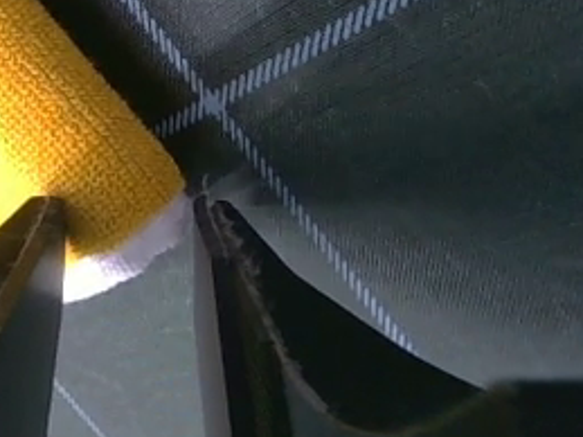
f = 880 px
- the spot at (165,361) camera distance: 20.0 centimeters.
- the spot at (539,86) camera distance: 11.7 centimeters.
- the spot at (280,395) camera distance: 7.3 centimeters.
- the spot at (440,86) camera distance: 12.4 centimeters.
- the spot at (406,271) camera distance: 14.9 centimeters.
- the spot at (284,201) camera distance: 15.1 centimeters.
